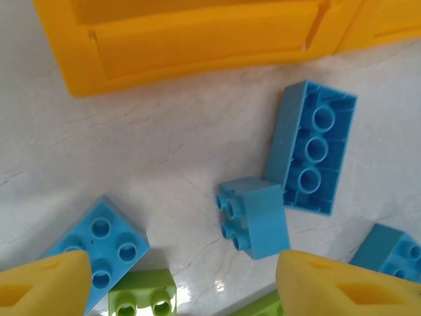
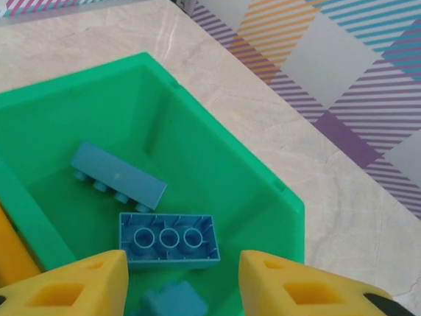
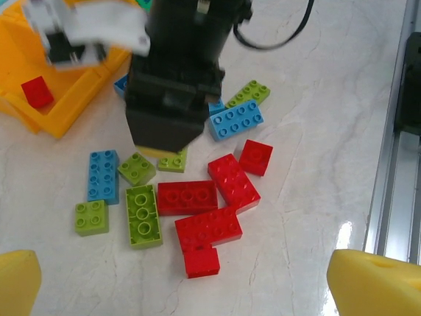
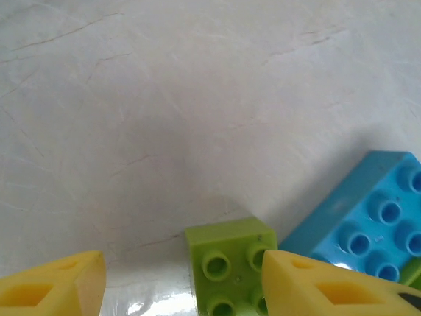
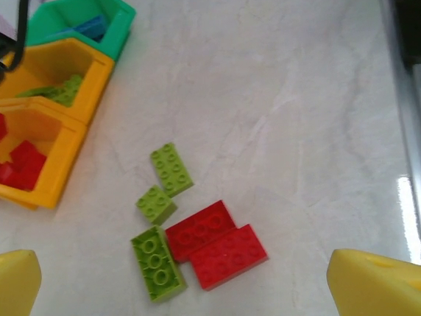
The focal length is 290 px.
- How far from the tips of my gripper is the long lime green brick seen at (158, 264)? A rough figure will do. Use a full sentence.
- The straight-line distance between the gripper tips and the long lime green brick seen at (158, 264) is 19 centimeters.
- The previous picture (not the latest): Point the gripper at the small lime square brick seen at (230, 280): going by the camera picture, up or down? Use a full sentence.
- To point straight at the small lime square brick seen at (230, 280), the robot's hand shifts in its camera picture down.
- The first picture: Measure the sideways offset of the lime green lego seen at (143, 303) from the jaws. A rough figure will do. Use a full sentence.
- Centering the tool tip on the lime green lego seen at (143, 303) calls for a sideways translation of 2 centimeters to the left.
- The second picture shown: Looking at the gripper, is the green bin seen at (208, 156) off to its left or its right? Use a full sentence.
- The green bin seen at (208, 156) lies to the gripper's right.
